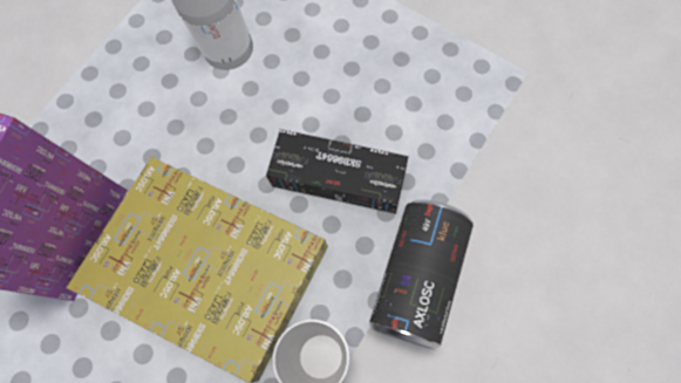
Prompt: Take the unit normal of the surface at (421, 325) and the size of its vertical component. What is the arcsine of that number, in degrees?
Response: 73

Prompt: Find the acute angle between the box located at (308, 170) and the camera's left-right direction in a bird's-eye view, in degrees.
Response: 14

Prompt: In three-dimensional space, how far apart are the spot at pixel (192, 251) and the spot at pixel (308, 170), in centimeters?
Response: 13.0

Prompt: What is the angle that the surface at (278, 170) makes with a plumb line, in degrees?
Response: 90

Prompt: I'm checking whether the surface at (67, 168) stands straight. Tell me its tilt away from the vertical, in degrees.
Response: 0

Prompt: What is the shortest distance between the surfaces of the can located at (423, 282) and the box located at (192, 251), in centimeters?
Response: 6.1

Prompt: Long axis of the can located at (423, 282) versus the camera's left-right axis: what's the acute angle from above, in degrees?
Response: 71

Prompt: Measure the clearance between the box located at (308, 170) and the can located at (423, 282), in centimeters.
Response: 0.7

